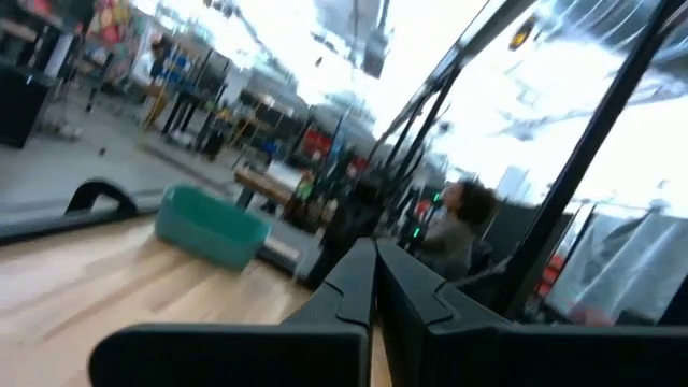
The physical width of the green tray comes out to 18.5 cm.
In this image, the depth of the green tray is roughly 62.1 cm.
